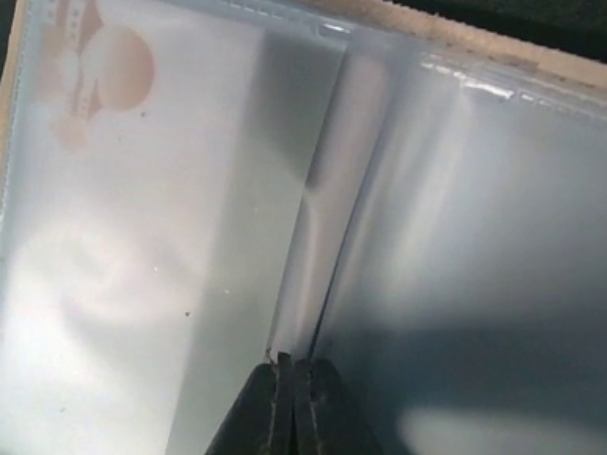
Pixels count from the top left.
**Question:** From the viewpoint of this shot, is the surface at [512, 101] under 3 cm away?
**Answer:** no

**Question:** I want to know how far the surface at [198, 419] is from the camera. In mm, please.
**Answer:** In camera coordinates, the surface at [198, 419] has a depth of 102 mm.

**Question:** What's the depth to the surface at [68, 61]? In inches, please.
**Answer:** Looking through the camera, the surface at [68, 61] is about 4.0 in away.

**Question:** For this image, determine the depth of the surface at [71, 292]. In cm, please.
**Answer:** Looking through the camera, the surface at [71, 292] is about 10.6 cm away.

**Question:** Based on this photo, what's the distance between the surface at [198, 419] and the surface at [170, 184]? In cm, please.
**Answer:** The surface at [198, 419] and the surface at [170, 184] sit about 3.9 cm from each other.

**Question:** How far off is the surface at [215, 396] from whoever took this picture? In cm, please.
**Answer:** The z-distance from the camera to the surface at [215, 396] is 10.0 cm.

